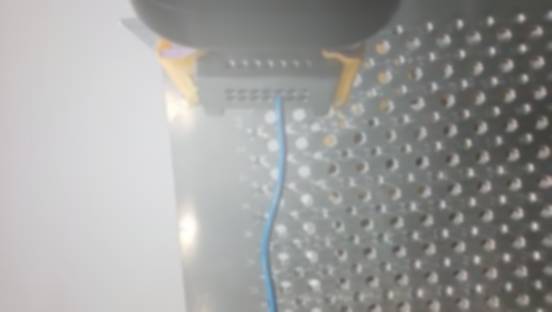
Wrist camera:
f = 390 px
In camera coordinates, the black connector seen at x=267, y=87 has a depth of 0.114 meters.
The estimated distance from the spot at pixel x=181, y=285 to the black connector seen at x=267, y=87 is 0.217 meters.
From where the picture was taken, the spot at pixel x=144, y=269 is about 0.287 meters away.
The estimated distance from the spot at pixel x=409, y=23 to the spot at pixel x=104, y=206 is 0.250 meters.
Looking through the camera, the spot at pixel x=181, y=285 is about 0.285 meters away.
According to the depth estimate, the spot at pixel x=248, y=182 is 0.275 meters from the camera.
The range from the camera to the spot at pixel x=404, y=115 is 0.267 meters.
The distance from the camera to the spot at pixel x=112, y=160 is 0.288 meters.
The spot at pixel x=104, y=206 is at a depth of 0.288 meters.
